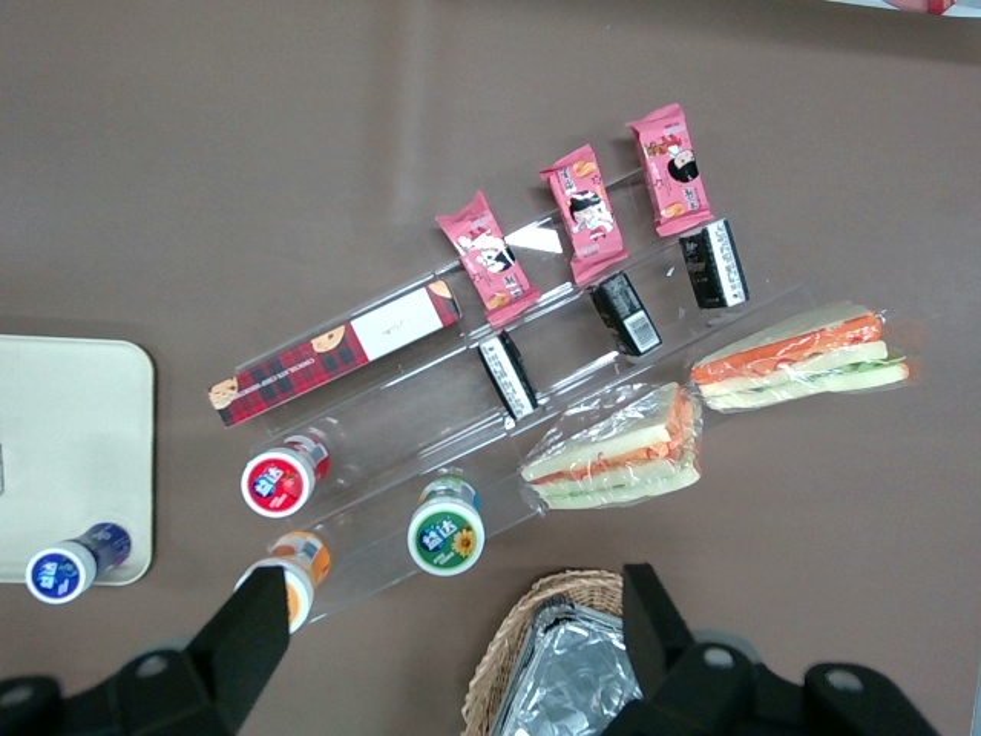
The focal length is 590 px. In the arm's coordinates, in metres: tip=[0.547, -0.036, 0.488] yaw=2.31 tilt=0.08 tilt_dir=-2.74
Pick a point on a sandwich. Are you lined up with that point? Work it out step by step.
Sandwich: at (830, 348)
Going straight down, the gripper lands at: (479, 393)
Error right in the picture: about 0.259 m
Error up in the picture: about 0.048 m
Picture right, in the arm's axes = (cos(yaw), sin(yaw)) = (cos(2.31), sin(2.31)) = (-0.674, 0.739)
Picture up, in the arm's axes = (-sin(yaw), cos(yaw)) = (-0.739, -0.674)
Move = error right * picture right + error up * picture up = 0.259 * (-0.674, 0.739) + 0.048 * (-0.739, -0.674) = (-0.210, 0.159) m
Goal = tip + move = (0.547, -0.036) + (-0.210, 0.159) = (0.337, 0.123) m
Length of the move = sqrt((-0.210)^2 + 0.159^2) = 0.263 m
Lined up (within 0.02 m)? 0.263 >= 0.02, so no
